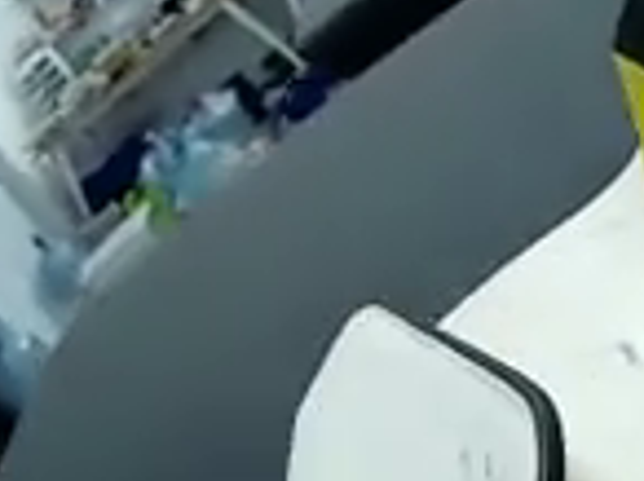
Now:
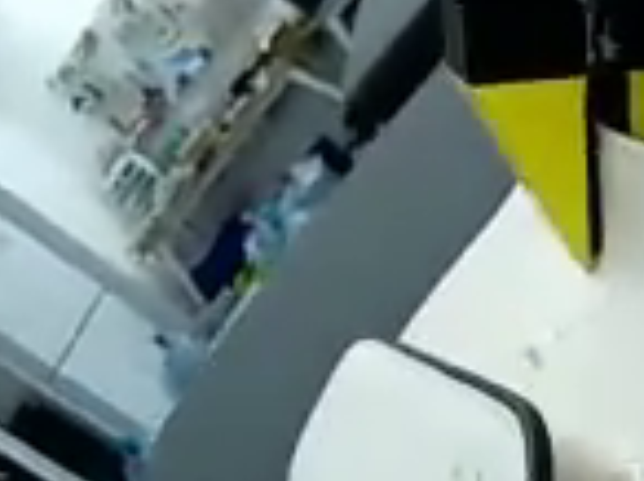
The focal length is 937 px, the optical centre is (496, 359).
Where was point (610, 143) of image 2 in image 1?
out of view
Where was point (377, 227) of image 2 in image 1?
[341, 179]
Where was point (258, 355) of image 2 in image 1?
[200, 289]
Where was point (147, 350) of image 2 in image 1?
[24, 250]
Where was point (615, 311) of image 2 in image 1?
out of view
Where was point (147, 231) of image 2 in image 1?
[48, 130]
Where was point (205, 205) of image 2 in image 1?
[111, 115]
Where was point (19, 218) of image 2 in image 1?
out of view
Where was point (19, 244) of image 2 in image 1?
out of view
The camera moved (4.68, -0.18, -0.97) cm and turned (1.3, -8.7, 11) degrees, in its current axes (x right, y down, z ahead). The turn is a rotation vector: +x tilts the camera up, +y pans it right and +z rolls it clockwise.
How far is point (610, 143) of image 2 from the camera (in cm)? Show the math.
Same point in image 1: out of view, so can't triangulate
Depth ≈ 16.9 cm
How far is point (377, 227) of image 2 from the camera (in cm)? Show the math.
Same point in image 1: (341, 179)
Lens distortion: small
With the camera's turn undone = (341, 179) rotated by (-1.3, 8.7, -11) degrees = (455, 222)
Shift in x = 455 - 377 = 78 px
Pixels from centre = 455 - 496 = -41 px
Depth = (focal length * move right - pixels from centre * move ahead) / shift = (937 * 4.68 - (-41) * (-0.97)) / 78 = (4385.16 - 39.77) / 78 = 4345.39 / 78 = 55.7 cm
